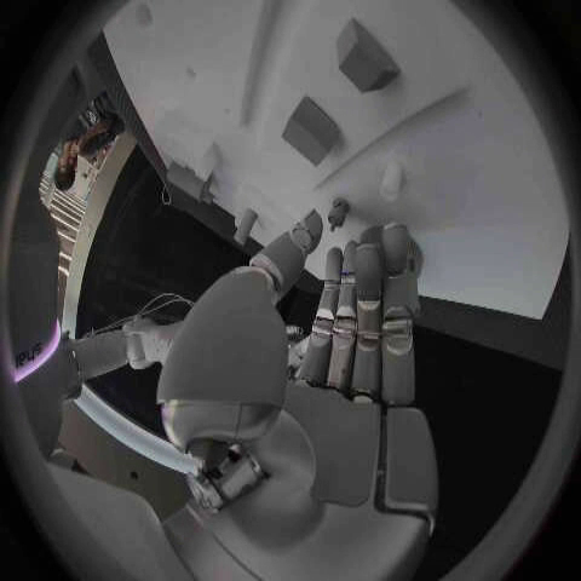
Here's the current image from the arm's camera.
Measure the straight-line distance from the spot at x=225, y=189 to the small peg at x=338, y=214. 7 inches
For this image, determine the depth of the small peg at x=338, y=214. 4 inches
Please compute the straight-line distance between the spot at x=151, y=332 and the spot at x=224, y=151. 15 inches
The spot at x=225, y=189: more than 3.3 inches from the lens or not? Yes or no? yes
Find the depth of the spot at x=367, y=119. 2 inches
distance camera the spot at x=253, y=126 4 inches
In three-dimensional space, how far apart are the spot at x=253, y=126 and the spot at x=367, y=119? 3 inches
Based on this photo, what's the distance between the spot at x=350, y=148 and the spot at x=256, y=151? 3 inches
